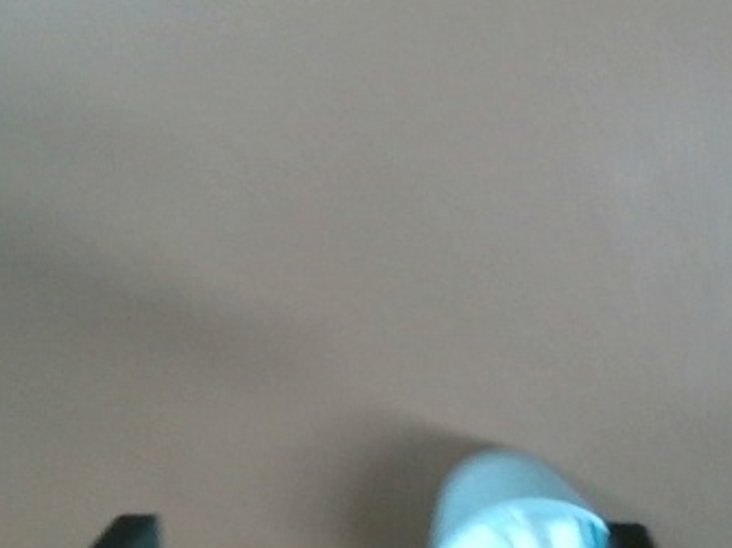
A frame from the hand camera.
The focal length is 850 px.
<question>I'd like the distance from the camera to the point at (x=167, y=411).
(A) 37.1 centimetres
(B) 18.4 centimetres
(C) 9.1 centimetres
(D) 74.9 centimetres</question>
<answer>(A) 37.1 centimetres</answer>
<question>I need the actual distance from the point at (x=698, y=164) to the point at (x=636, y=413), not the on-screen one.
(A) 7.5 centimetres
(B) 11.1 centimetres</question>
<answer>(B) 11.1 centimetres</answer>
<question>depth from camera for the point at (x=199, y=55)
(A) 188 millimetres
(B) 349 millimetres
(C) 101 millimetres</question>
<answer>(B) 349 millimetres</answer>
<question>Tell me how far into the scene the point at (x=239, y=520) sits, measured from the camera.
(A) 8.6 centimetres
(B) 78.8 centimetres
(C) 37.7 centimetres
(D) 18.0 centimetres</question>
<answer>(C) 37.7 centimetres</answer>
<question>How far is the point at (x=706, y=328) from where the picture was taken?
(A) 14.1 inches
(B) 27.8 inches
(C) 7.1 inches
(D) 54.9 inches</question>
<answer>(A) 14.1 inches</answer>
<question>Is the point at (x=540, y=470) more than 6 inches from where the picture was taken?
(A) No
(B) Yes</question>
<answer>(B) Yes</answer>
